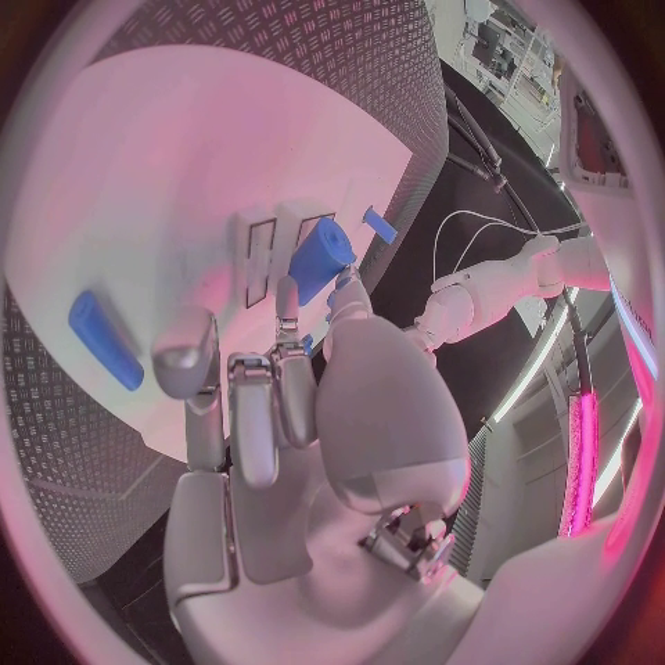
Operator: Is the spot at pixel (x=323, y=150) or is the spot at pixel (x=335, y=187) the farther one from the camera?
Robot: The spot at pixel (x=335, y=187)
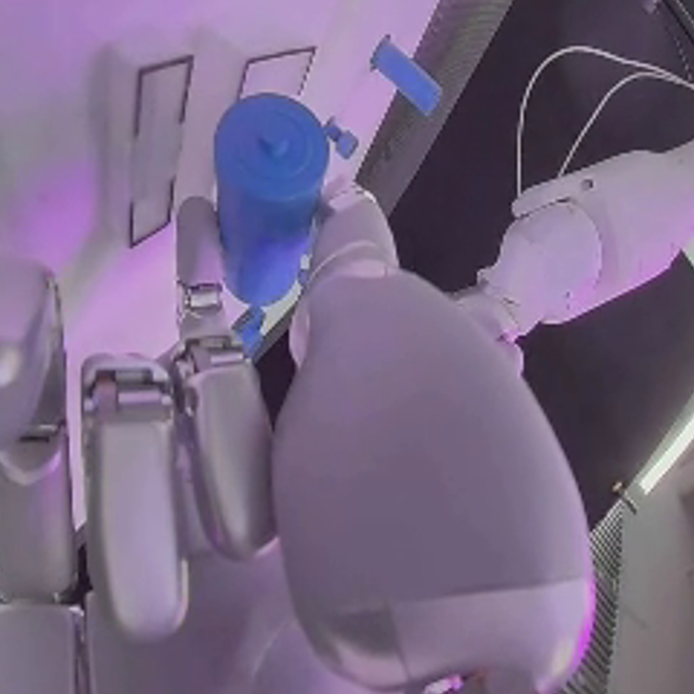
Operator: Is the spot at pixel (x=576, y=255) or is the spot at pixel (x=354, y=30) the farther one from the camera?
Robot: The spot at pixel (x=576, y=255)
